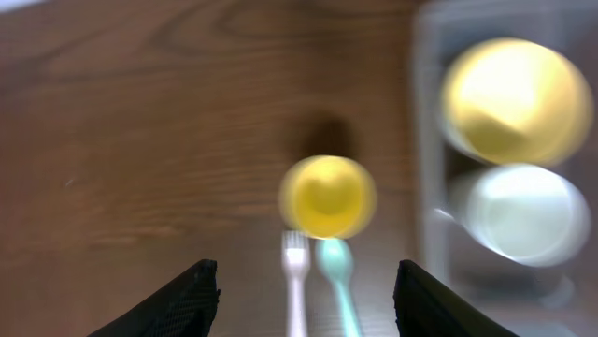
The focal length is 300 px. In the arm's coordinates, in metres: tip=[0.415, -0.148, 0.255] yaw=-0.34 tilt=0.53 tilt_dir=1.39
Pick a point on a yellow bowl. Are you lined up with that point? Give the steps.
Yellow bowl: at (327, 199)
Where the gripper would land: (318, 218)
Offset right in the picture ≈ 0.008 m
Offset up in the picture ≈ 0.018 m
Picture right, in the arm's axes = (cos(yaw), sin(yaw)) = (cos(-0.34), sin(-0.34)) = (0.943, -0.333)
Picture up, in the arm's axes = (-sin(yaw), cos(yaw)) = (0.333, 0.943)
Move = offset right × picture right + offset up × picture up = 0.008 × (0.943, -0.333) + 0.018 × (0.333, 0.943) = (0.014, 0.014) m
New position = tip + move = (0.415, -0.148) + (0.014, 0.014) = (0.429, -0.134) m
Length of the move = √(0.014² + 0.014²) = 0.01980 m
Lined up (within 0.02 m)? 0.01980 < 0.02, so yes
